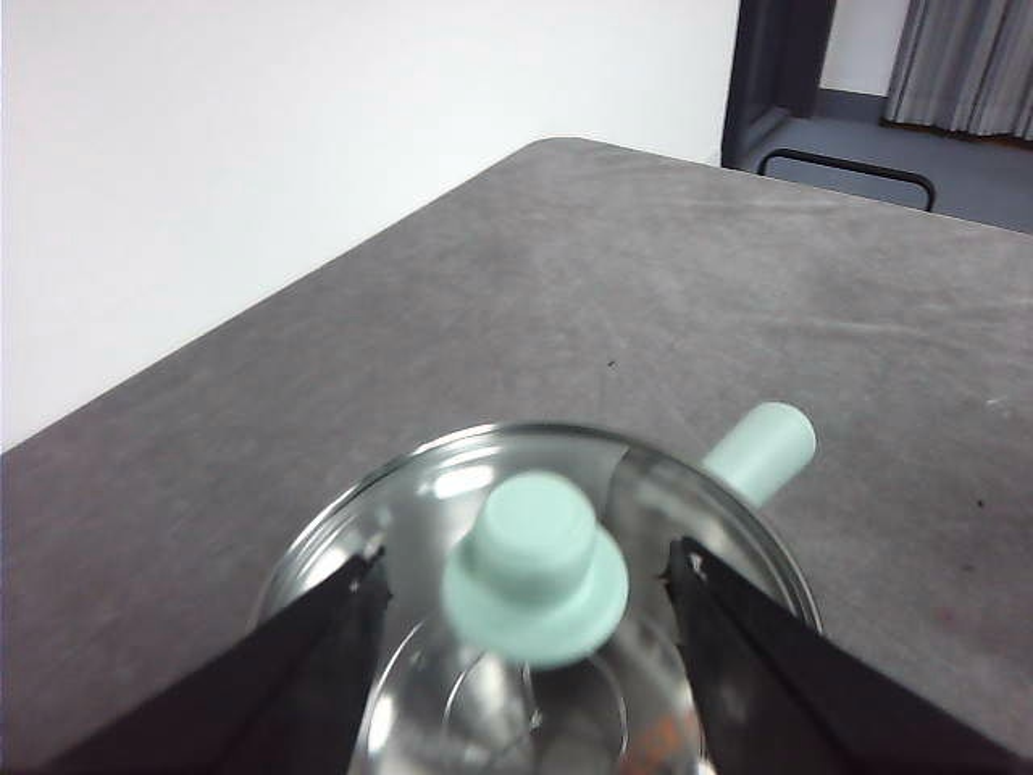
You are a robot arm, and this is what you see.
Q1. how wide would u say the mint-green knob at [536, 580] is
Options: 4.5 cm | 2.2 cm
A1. 4.5 cm

